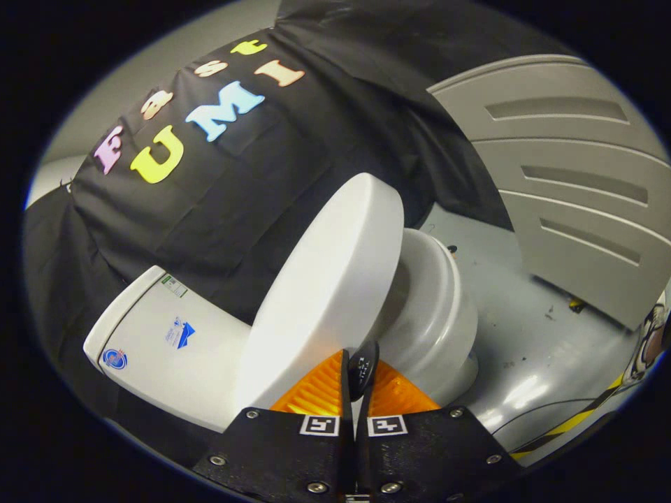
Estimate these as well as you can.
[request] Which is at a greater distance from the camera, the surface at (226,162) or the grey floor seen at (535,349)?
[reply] In this photo, of the surface at (226,162) and the grey floor seen at (535,349), the more distant one is the surface at (226,162).
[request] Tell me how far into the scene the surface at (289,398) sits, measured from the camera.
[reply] Relative to the camera, the surface at (289,398) sits at a depth of 8.4 cm.
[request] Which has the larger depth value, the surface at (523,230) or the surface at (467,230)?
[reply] In this photo, of the surface at (523,230) and the surface at (467,230), the more distant one is the surface at (467,230).
